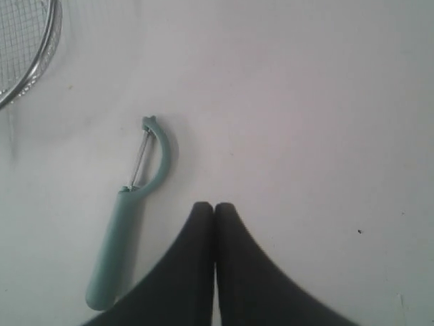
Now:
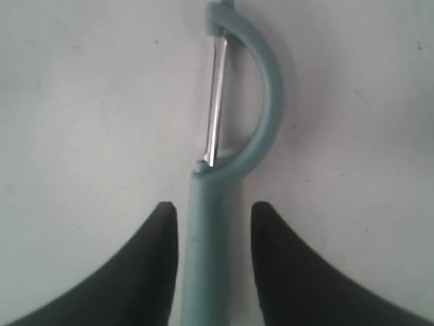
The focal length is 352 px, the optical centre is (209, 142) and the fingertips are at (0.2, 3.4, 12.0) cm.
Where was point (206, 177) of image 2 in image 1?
[122, 192]
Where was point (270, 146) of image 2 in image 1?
[159, 186]
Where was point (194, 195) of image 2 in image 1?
[117, 202]
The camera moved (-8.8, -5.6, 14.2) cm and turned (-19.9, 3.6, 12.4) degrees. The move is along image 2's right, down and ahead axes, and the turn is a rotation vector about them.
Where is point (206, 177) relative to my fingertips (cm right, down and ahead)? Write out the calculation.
Same point in image 1: (122, 192)
Lens distortion: small
Without the rotation = (122, 192) rotated by (19.9, -3.6, -12.4) degrees = (98, 90)
Shift in x = 98 − 206 = -108 px
Pixels from centre = 98 − 209 = -111 px
Depth = (focal length × move right − pixels from centre × move ahead) / shift = (352 × (-8.8) − (-111) × 14.2) / (-108) = (-3097.6 − (-1576.2)) / (-108) = -1521.4 / (-108) = 14.1 cm
Right of the camera = (x − centre x) × depth / focal length = (206 − 209) × 14.1 / 352 = -0.1 cm
Down from the camera = (y − centre y) × depth / focal length = (177 − 142) × 14.1 / 352 = 1.4 cm
From the fingertips = (right, down, depth) − fingertips = (-0.1, 1.4, 14.1) − (0.2, 3.4, 12.0) = (-0.3, -2.0, 2.1) cm
If I closed now, would that point be between the fingertips? no
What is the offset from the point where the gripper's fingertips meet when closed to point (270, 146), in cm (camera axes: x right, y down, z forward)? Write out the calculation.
Same point in image 1: (159, 186)
Lens distortion: small
Without the rotation = (159, 186) rotated by (19.9, -3.6, -12.4) degrees = (133, 76)
Shift in x = 133 − 270 = -137 px
Pixels from centre = 133 − 209 = -76 px
Depth = (focal length × move right − pixels from centre × move ahead) / shift = (352 × (-8.8) − (-76) × 14.2) / (-137) = (-3097.6 − (-1079.2)) / (-137) = -2018.4 / (-137) = 14.7 cm
Right of the camera = (x − centre x) × depth / focal length = (270 − 209) × 14.7 / 352 = 2.5 cm
Down from the camera = (y − centre y) × depth / focal length = (146 − 142) × 14.7 / 352 = 0.2 cm
From the fingertips = (right, down, depth) − fingertips = (2.5, 0.2, 14.7) − (0.2, 3.4, 12.0) = (2.3, -3.2, 2.7) cm
If I closed now, would that point be between the fingertips? no
